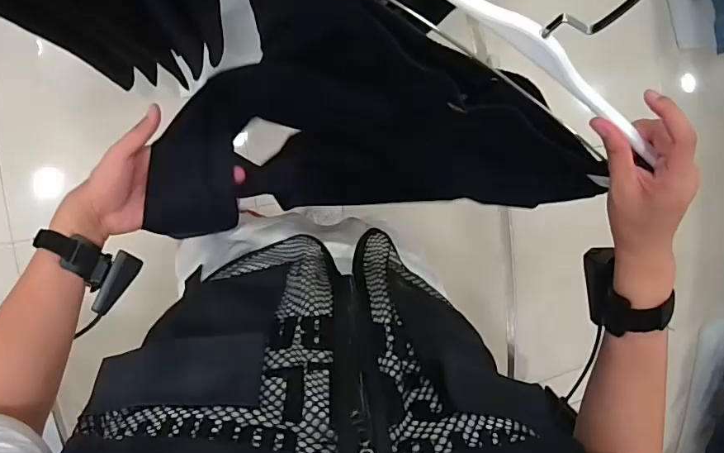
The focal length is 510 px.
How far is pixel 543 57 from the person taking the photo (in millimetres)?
310

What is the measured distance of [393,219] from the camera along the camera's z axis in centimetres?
160.9

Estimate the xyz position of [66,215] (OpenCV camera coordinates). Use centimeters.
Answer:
(-27.7, -0.6, 42.3)

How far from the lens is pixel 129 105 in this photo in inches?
52.47

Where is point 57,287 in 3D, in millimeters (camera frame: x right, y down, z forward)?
(-271, 62, 398)

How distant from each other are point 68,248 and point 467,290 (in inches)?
57.48

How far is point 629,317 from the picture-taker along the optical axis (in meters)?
0.38

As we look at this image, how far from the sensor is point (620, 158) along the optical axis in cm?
33.9

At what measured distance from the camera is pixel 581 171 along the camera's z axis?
0.43m

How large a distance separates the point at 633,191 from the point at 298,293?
0.27 m

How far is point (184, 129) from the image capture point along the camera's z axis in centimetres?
49.4

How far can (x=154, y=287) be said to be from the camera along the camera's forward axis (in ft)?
2.42

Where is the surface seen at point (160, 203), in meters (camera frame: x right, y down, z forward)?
(-0.204, -0.022, 0.488)

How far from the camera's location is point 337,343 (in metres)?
0.36
